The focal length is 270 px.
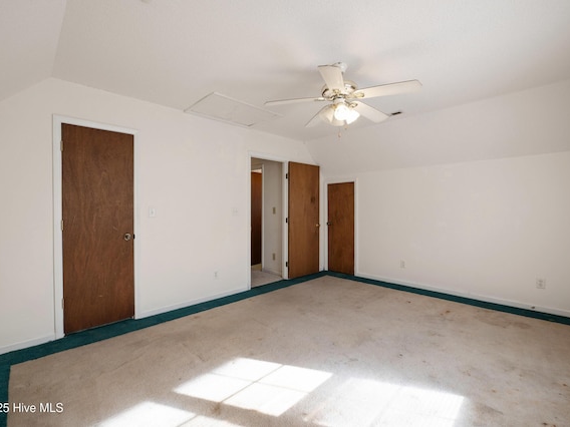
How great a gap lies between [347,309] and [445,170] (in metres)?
2.55

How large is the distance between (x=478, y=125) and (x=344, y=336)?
3.01 m

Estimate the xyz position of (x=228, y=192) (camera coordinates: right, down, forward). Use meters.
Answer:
(-0.82, -0.30, 4.03)

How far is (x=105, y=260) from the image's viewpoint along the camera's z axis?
303 cm

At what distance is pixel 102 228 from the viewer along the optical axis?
301cm

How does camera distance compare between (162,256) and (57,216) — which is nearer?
(57,216)

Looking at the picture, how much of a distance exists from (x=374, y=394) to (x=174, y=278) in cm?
263

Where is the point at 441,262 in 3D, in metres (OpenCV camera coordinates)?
(2.42, 0.75, 4.15)

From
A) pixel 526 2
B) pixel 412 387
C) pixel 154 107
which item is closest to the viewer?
pixel 526 2

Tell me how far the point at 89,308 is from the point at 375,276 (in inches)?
165

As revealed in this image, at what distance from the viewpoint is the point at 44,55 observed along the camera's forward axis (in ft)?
7.08

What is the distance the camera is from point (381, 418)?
167 cm

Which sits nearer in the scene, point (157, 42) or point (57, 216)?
point (157, 42)

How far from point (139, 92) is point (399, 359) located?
3.68 m

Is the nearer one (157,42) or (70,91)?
(157,42)

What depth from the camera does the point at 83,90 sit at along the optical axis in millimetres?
2863

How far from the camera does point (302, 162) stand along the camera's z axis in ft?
16.8

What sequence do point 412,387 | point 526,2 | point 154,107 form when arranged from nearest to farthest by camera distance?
point 526,2 → point 412,387 → point 154,107

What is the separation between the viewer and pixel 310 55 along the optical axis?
2199mm

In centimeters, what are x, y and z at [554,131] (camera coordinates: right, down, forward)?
(306, -93, 301)

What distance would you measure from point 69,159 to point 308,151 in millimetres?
3590

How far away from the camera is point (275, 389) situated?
1.96 meters

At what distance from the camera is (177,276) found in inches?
139
